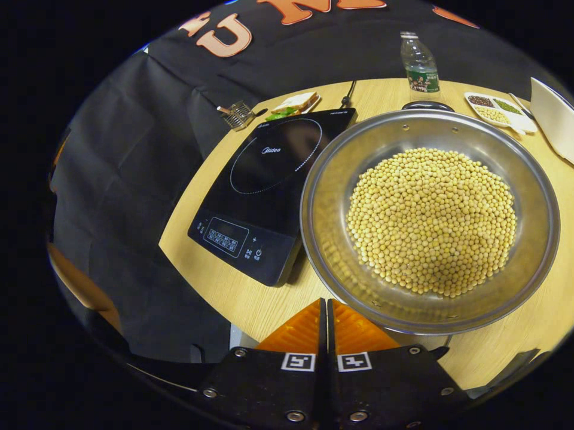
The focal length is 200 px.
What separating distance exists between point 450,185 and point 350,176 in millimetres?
120

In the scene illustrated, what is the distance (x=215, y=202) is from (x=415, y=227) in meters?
0.309

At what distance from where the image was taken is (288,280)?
0.765 ft

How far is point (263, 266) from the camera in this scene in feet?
0.685

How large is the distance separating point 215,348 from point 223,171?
1148 mm

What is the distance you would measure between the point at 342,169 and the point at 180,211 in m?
0.495

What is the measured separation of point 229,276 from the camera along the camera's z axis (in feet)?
0.948

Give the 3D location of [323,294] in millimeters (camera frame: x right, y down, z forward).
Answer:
(39, 104, 201)

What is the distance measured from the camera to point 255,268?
213 mm

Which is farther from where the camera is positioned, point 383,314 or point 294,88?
point 294,88

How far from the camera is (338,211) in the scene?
20.8cm

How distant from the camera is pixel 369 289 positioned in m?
0.149

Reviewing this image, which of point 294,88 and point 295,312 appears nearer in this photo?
point 295,312

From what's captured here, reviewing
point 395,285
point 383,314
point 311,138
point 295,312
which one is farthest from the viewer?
point 311,138

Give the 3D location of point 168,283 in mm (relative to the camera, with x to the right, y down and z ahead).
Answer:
(-539, 323, 668)

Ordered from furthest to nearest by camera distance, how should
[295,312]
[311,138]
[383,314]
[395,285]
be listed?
1. [311,138]
2. [295,312]
3. [395,285]
4. [383,314]

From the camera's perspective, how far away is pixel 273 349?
0.073 meters

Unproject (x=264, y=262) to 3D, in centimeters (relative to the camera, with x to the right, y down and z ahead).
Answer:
(-2.7, 6.1, 21.1)

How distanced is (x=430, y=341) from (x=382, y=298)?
0.090 m

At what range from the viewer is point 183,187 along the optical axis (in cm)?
86.4

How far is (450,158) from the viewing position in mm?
155

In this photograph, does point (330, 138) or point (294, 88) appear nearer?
point (330, 138)

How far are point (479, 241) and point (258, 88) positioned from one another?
0.909 metres
